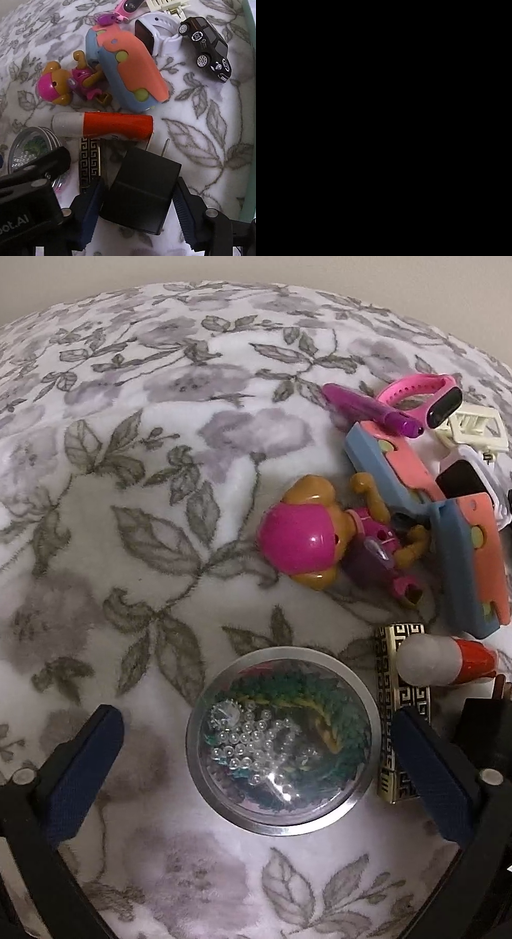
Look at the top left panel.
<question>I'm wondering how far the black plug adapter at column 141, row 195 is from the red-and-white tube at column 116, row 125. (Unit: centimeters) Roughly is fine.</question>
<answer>I get 5 cm.</answer>
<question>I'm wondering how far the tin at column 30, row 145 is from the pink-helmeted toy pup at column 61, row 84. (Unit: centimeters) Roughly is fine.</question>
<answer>I get 7 cm.</answer>
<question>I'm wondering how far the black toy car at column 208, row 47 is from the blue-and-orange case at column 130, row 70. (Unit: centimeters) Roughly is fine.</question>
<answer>I get 7 cm.</answer>
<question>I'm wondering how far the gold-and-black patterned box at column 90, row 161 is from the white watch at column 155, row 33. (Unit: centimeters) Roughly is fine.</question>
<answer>I get 13 cm.</answer>
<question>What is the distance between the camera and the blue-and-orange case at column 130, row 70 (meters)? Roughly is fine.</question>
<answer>Approximately 0.13 m.</answer>
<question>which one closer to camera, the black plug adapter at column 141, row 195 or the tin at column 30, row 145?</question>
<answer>The black plug adapter is closer.</answer>
